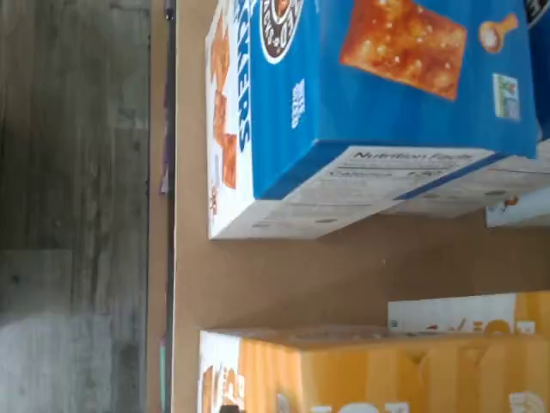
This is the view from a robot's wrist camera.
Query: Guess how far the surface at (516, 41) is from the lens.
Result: 0.16 meters
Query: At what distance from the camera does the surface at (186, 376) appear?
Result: 0.32 meters
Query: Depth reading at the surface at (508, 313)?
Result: 0.24 meters
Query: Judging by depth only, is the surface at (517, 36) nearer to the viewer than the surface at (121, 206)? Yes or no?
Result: yes
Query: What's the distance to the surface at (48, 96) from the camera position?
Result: 1.03 meters
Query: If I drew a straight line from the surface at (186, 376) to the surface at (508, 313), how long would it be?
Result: 0.19 meters
